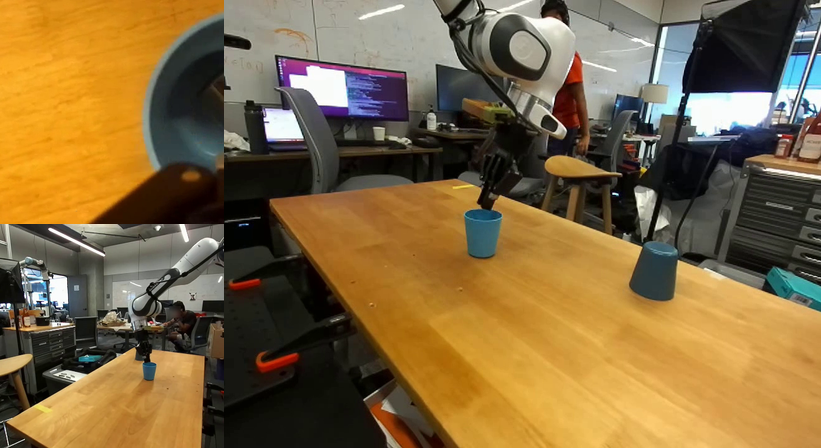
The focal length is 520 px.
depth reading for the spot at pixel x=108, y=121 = 10.3 inches
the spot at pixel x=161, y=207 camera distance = 4.3 inches
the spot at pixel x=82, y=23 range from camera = 10.3 inches
